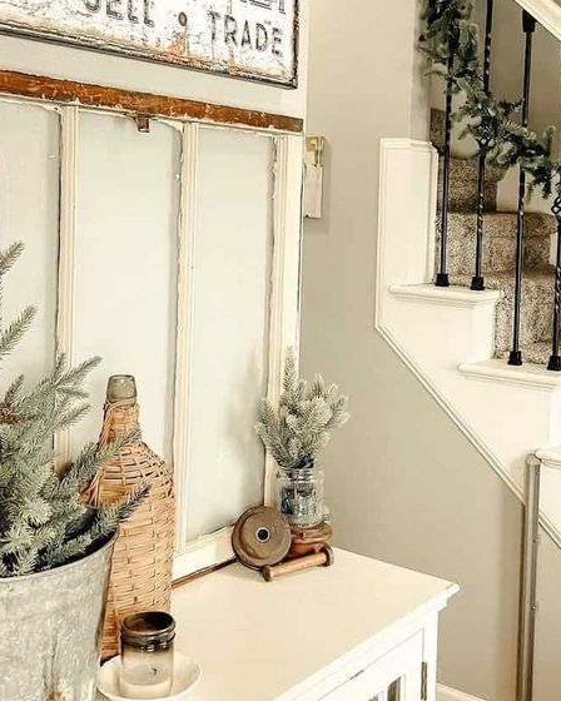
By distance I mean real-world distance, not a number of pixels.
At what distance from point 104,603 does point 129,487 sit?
0.68ft

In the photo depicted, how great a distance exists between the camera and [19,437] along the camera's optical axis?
1132 mm

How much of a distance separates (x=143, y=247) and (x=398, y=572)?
750mm

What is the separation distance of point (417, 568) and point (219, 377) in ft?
4.70

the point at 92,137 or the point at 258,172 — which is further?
the point at 258,172

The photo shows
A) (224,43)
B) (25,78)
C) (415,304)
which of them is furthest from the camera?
(415,304)

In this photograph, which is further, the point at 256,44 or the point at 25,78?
the point at 256,44

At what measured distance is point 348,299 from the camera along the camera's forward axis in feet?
9.80

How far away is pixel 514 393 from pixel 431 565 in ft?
2.03

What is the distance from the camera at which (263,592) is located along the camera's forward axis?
1.65 meters

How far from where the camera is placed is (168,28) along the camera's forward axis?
1.49 meters

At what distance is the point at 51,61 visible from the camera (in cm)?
136

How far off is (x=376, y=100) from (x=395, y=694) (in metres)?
1.85

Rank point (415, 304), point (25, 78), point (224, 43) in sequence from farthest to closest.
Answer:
point (415, 304) → point (224, 43) → point (25, 78)

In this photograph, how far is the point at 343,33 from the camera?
2.91m

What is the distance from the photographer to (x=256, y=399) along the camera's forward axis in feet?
6.01

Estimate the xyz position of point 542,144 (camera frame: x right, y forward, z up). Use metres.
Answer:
(0.75, 2.63, 0.59)

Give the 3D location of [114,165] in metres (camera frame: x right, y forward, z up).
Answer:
(-0.26, 1.48, 0.29)

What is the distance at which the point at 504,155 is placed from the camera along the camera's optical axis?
2688mm

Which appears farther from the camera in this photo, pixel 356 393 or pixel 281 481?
pixel 356 393

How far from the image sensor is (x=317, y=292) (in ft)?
10.1

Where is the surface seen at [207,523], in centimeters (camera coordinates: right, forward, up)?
(-13, 175, -31)

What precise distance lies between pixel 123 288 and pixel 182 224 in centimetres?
16
